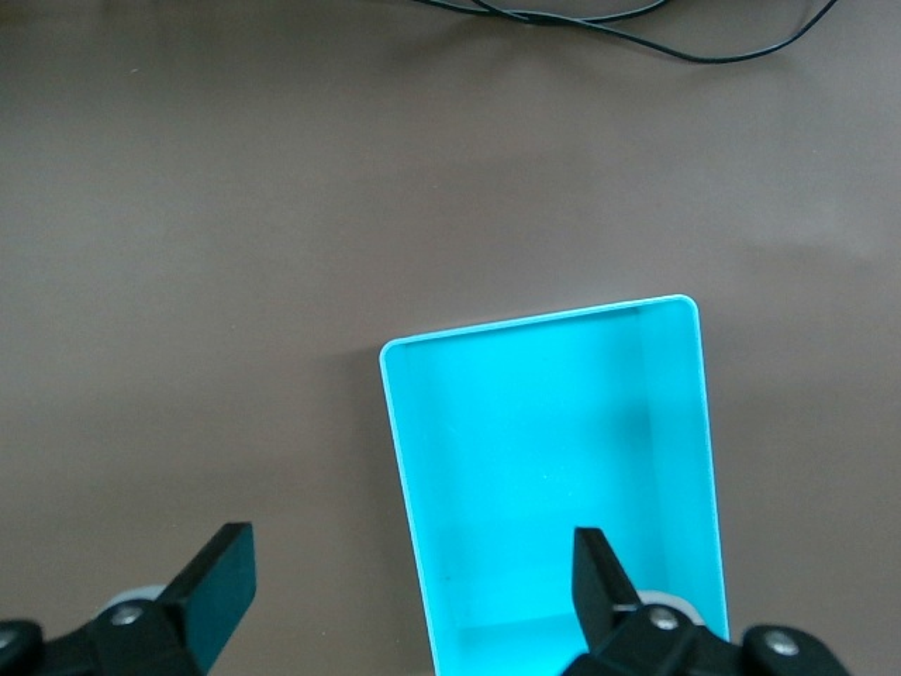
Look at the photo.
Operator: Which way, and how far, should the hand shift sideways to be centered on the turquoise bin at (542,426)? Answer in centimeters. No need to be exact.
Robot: right by 10
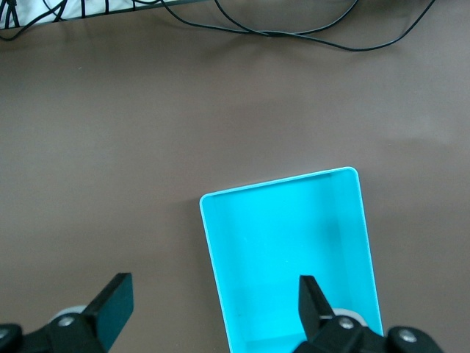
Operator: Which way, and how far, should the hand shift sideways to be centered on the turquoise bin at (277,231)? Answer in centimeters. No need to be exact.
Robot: right by 9
